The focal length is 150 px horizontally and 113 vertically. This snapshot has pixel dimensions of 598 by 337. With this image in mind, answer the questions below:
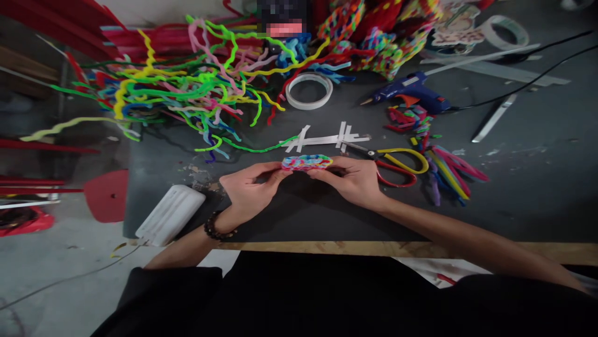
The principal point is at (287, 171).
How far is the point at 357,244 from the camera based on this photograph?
0.277 meters

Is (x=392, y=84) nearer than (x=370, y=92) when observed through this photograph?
Yes

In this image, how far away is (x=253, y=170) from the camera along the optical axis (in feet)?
0.676

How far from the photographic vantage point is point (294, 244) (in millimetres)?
286

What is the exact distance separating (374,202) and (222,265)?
1293 mm

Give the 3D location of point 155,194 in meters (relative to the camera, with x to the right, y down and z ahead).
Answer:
(-0.287, 0.065, 0.321)

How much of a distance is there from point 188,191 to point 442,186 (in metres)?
0.469

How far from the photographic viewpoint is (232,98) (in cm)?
27.6

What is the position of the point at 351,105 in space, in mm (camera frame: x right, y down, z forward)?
(126, -176, 294)

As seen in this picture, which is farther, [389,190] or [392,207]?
[389,190]

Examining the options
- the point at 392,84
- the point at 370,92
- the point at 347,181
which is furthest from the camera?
the point at 370,92

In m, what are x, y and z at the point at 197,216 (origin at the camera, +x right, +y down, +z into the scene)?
(-0.187, 0.122, 0.305)

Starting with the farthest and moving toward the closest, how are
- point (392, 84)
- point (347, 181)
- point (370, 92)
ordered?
point (370, 92) > point (392, 84) > point (347, 181)

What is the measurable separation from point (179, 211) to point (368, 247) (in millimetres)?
366

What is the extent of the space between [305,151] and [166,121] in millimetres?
314

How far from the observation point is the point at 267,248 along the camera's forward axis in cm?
28.9

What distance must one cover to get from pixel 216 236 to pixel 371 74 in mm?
491

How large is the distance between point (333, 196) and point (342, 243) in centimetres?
11.9

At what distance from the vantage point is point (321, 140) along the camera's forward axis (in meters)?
0.289

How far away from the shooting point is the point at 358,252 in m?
0.278

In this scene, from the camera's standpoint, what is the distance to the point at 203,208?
308mm

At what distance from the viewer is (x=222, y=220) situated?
0.784 ft
